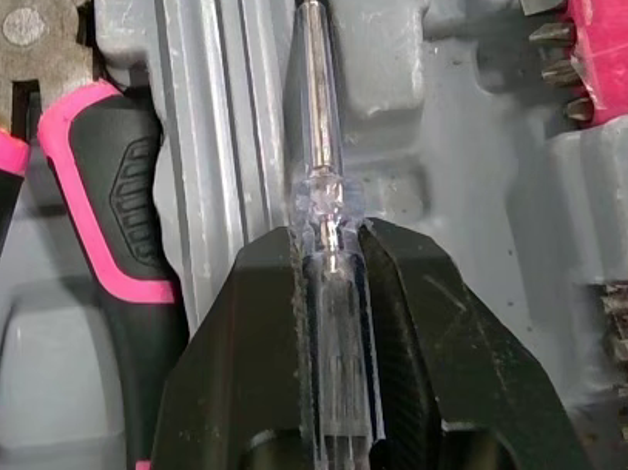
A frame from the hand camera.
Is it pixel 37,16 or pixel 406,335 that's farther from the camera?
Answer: Pixel 37,16
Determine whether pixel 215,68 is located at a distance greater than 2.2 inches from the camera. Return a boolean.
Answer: True
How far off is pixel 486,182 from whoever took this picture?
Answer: 4.7 inches
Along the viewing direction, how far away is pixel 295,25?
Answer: 4.5 inches
